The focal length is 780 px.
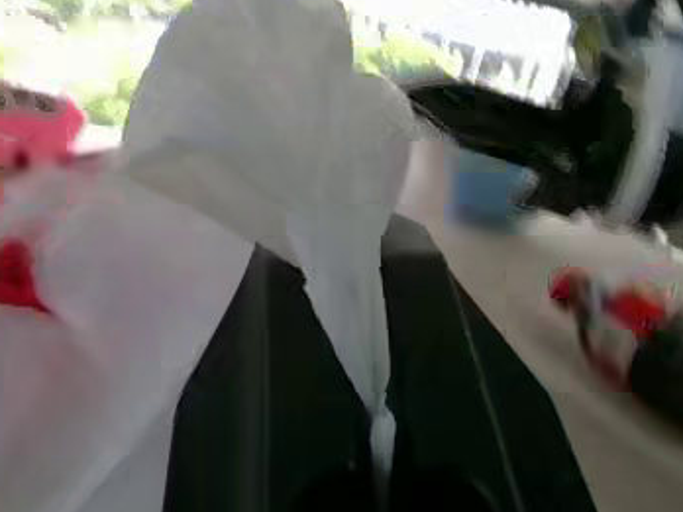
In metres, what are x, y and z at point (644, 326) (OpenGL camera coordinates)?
(0.148, -0.033, -0.404)

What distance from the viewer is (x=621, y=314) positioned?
41.7cm

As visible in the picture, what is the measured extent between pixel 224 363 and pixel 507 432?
0.076 ft

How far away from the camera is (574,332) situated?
490 mm

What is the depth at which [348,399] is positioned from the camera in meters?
0.065

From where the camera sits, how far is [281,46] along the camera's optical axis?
0.096 metres

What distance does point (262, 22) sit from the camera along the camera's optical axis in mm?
98

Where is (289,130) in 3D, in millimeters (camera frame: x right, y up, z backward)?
(-6, 14, -86)

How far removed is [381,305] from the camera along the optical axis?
7.0cm

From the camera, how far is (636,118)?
323mm

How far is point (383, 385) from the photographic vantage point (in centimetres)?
6.5

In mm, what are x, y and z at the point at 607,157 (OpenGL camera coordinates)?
(111, 42, -337)

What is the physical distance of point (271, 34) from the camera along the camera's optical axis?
3.82 inches
